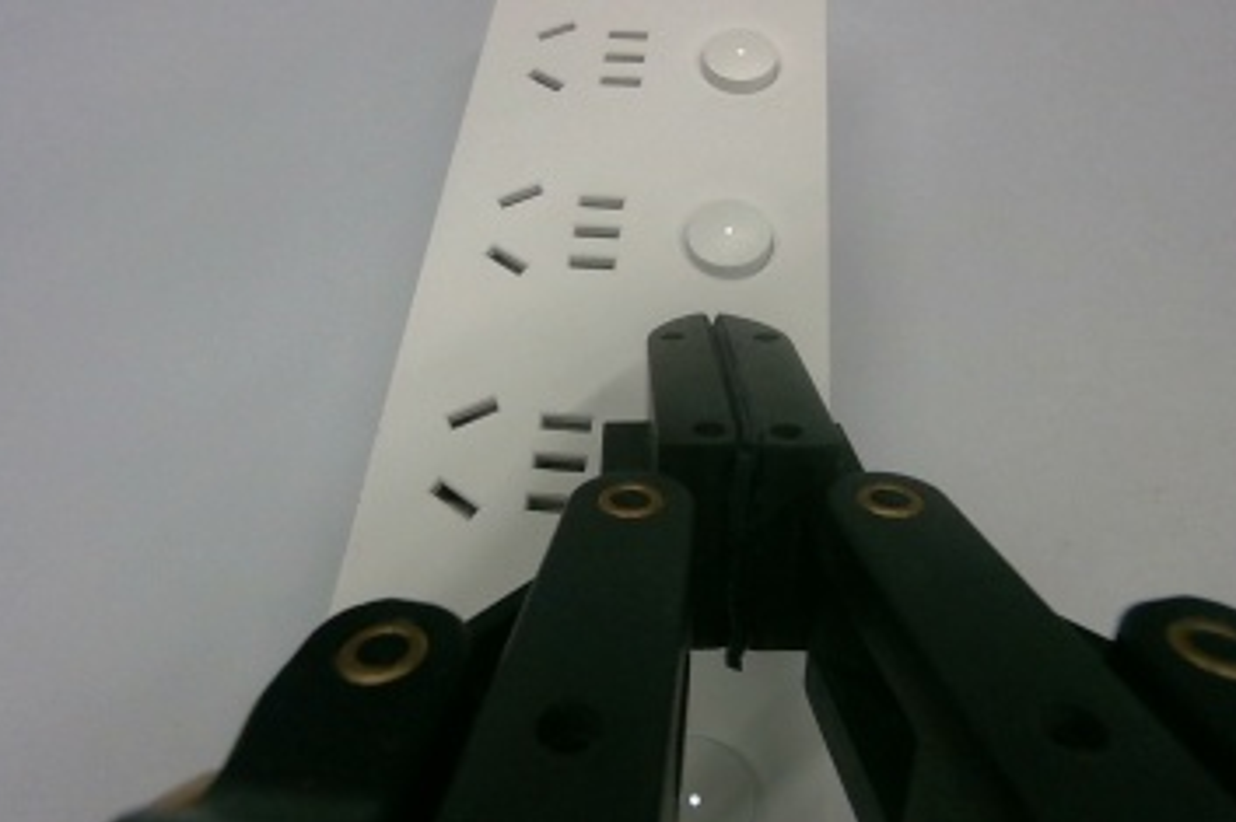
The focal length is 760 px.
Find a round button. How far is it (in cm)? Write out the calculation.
Pixel: (726, 232)
Opposite edges: (688, 239), (772, 239)
Span in the image = 772 - 688 = 84 px
Actual span ~ 1.4 cm
Depth = focal length * actual span / span in the image = 760 * 1.4 / 84 = 12.7 cm
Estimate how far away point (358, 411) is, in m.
0.153
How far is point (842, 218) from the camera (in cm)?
16.9
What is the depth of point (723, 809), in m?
0.083
